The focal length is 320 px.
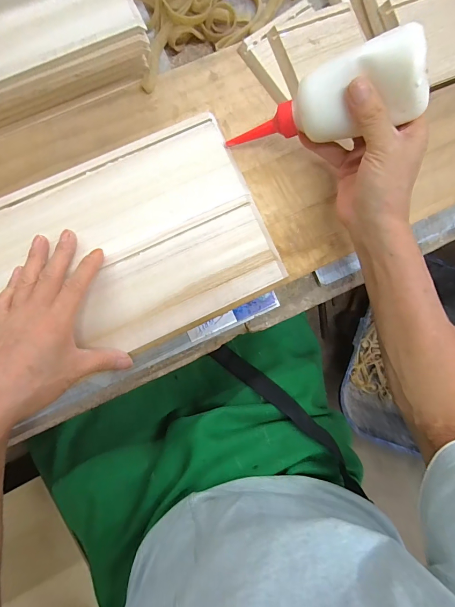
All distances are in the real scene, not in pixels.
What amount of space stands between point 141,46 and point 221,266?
20.9cm

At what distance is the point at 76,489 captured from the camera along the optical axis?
0.38m

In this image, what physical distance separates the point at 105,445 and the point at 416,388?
14.51 inches

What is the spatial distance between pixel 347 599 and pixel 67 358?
10.10 inches

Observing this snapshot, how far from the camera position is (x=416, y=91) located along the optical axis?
0.772 ft

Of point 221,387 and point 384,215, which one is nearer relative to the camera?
point 384,215

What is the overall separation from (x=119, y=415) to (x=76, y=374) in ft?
0.63

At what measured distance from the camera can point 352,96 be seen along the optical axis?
0.25 meters

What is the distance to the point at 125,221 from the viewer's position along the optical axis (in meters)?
0.33

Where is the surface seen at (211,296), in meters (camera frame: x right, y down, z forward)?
(-0.016, -0.007, 0.328)

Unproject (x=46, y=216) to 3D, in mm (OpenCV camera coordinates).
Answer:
(-178, -85, 318)

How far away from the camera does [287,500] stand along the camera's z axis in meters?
0.30

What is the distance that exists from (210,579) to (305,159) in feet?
1.23

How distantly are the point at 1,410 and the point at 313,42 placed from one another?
1.455 ft

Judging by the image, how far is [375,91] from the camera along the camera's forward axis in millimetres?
248

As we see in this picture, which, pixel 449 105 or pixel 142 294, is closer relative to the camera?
pixel 142 294

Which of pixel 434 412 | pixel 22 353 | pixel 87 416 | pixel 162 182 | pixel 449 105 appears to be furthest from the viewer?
pixel 87 416

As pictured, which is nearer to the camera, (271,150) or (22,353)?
(22,353)

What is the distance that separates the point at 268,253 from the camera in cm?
33.2

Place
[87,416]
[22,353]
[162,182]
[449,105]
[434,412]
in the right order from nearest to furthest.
[22,353] < [434,412] < [162,182] < [449,105] < [87,416]

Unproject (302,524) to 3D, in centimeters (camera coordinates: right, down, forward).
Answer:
(5.5, 16.2, 23.7)

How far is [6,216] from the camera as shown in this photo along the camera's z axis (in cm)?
31.3

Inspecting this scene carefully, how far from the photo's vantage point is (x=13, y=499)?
55.3cm
